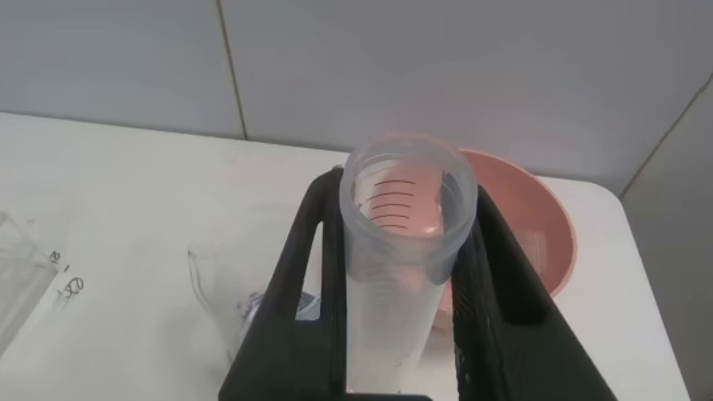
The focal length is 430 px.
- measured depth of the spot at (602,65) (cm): 34.7
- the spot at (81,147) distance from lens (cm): 44.8
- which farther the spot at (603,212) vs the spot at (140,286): spot at (603,212)
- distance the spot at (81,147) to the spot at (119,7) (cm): 15.9
